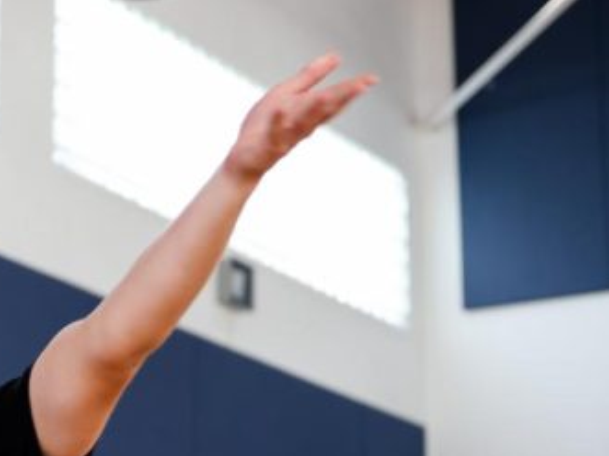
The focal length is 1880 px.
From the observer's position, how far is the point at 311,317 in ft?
40.3

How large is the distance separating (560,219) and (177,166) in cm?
349

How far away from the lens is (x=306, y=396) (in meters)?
12.1

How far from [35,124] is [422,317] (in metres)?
4.74

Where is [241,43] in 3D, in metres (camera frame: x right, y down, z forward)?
(-0.40, -1.16, 11.93)

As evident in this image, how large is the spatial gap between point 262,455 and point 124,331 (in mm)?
9291

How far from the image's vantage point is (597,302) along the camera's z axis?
1325 cm

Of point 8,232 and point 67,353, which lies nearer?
point 67,353

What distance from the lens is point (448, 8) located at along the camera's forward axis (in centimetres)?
1460

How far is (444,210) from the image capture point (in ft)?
46.1

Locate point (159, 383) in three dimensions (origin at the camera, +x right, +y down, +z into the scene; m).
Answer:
(-0.82, 0.87, 10.57)

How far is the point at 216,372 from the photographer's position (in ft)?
36.6

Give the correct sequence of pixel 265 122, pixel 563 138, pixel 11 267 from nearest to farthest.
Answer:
pixel 265 122 < pixel 11 267 < pixel 563 138

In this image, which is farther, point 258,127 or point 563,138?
point 563,138

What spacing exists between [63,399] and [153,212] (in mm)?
8407

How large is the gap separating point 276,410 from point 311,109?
9522mm

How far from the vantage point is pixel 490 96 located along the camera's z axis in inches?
553

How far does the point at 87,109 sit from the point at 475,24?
15.7 feet

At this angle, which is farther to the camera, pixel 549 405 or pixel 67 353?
pixel 549 405

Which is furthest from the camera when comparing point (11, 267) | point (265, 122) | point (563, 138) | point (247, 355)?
point (563, 138)

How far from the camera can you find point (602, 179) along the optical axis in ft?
44.0

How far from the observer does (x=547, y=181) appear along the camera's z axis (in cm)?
1362

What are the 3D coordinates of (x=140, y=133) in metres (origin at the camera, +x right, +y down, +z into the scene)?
(-0.94, -0.55, 10.83)
